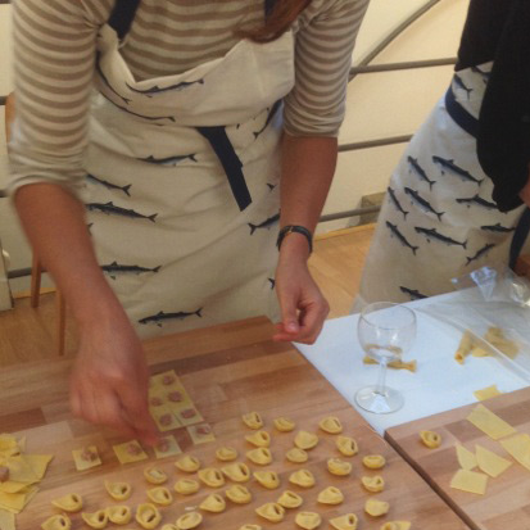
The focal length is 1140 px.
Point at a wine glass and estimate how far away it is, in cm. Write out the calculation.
Location: (384, 349)
Opposite edges: (377, 412), (389, 303)
Apparent size = √((389 − 377)² + (412 − 303)²) = 110 px
Real size ≈ 13.4 cm
Distance from the camera = focal length × real size / apparent size = 1140 × 13.4 / 110 = 138.9 cm
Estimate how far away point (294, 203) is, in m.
1.48
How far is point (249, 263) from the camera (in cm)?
162.5
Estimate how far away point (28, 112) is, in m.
1.23
